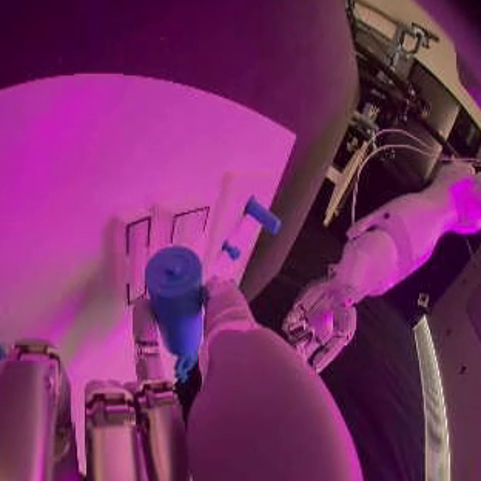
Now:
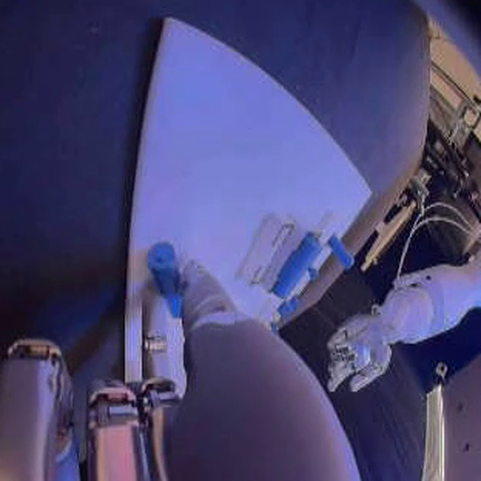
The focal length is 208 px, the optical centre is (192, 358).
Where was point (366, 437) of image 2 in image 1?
[358, 390]
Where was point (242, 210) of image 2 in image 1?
[59, 245]
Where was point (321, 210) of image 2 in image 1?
[211, 179]
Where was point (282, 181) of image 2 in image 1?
[105, 178]
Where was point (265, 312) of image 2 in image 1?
hidden
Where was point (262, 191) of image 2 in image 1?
[77, 209]
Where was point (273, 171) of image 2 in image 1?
[79, 179]
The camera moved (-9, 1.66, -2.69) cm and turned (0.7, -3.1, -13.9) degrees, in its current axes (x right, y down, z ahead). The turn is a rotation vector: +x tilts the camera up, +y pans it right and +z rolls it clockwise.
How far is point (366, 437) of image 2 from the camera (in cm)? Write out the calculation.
Same point in image 1: (358, 390)
Lens distortion: too large to triangulate
Depth by eye ≈ 100.3 cm
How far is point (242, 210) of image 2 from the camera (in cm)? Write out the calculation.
Same point in image 1: (59, 245)
Lens distortion: too large to triangulate
Depth by eye ≈ 12.8 cm
